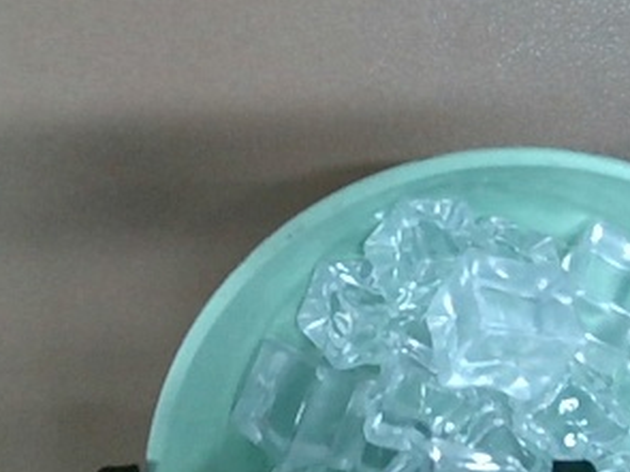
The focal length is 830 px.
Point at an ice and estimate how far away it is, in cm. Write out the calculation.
Position in the image: (500, 319)
Opposite edges: (427, 314), (579, 340)
Apparent span = √((579 − 427)² + (340 − 314)²) = 154 px
True span ≈ 3.3 cm
Distance from the camera = focal length × true span / apparent span = 830 × 3.3 / 154 = 17.8 cm
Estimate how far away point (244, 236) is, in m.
0.20
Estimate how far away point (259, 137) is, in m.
0.19
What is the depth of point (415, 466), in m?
0.18
